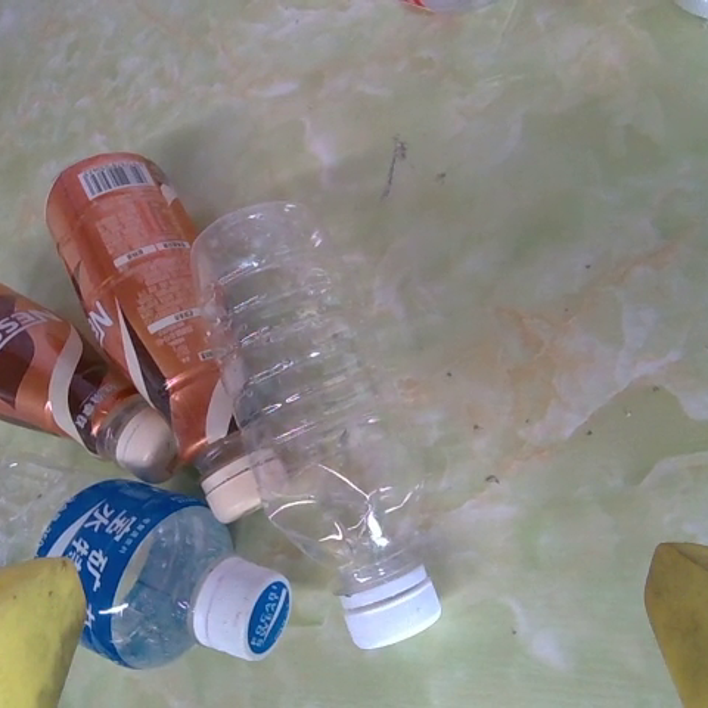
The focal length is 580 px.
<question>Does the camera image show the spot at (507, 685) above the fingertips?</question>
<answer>no</answer>
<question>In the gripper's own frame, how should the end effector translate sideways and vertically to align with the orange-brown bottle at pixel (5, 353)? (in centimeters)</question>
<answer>left by 15.9, down by 3.5</answer>
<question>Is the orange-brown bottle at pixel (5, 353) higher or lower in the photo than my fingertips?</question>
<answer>higher</answer>
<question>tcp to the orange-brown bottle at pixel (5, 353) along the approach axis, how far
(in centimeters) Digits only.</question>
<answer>16.5</answer>
